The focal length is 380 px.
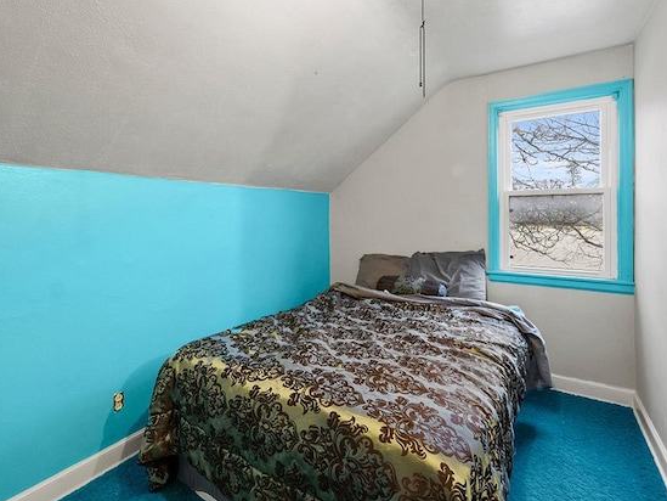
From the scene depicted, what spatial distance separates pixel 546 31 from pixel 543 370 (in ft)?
6.35

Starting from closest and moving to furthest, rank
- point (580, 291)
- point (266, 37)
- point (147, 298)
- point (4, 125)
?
1. point (4, 125)
2. point (266, 37)
3. point (147, 298)
4. point (580, 291)

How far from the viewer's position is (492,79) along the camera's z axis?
2.81 meters

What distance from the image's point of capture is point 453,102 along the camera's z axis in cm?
295

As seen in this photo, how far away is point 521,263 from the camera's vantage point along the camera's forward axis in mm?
2859

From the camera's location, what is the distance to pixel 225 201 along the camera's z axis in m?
2.50

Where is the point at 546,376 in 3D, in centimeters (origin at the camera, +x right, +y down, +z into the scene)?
(121, 71, 220)

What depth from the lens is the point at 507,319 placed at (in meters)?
2.27

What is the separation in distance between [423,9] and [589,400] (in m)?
2.59

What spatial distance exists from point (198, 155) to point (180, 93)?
0.45 meters

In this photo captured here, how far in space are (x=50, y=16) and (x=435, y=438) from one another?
5.75 feet

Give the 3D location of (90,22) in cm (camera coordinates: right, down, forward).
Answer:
(-82, -77, 126)

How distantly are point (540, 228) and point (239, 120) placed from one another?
2195mm

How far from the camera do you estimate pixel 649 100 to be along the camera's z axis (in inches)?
80.6

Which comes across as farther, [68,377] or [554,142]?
[554,142]

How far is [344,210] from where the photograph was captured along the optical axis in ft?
11.5

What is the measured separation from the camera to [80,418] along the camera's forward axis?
5.78 feet

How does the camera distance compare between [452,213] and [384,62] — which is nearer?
[384,62]

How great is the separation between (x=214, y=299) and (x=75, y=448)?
40.1 inches

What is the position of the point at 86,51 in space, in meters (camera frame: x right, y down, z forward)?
(-0.88, -0.71, 1.33)

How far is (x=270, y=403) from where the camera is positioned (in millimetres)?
1367

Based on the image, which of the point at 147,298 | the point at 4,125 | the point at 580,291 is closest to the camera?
the point at 4,125
